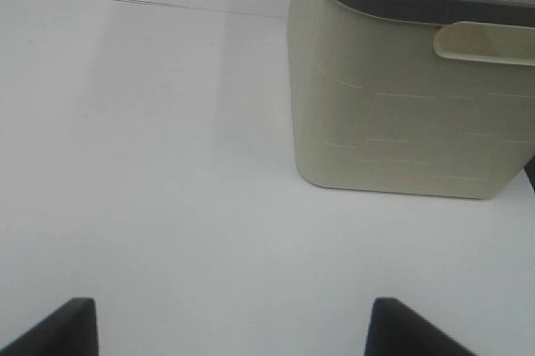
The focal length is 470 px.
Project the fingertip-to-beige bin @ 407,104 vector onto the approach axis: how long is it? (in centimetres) 23.3 cm.
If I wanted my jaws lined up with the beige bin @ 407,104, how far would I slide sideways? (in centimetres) 12.7 cm right.
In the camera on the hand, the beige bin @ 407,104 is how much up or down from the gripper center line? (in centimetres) 2.3 cm up.
